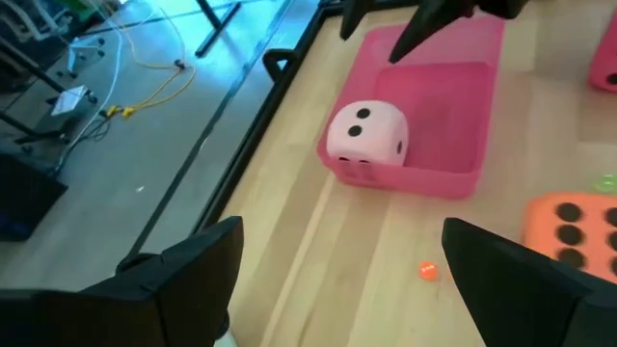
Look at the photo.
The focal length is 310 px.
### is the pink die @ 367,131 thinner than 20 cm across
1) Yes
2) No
1

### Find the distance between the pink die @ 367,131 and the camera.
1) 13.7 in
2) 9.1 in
1

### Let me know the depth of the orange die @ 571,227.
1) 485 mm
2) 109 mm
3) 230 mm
3

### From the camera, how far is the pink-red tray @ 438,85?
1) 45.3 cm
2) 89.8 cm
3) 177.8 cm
1

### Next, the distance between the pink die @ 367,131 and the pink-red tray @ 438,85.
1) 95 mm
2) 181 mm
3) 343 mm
2

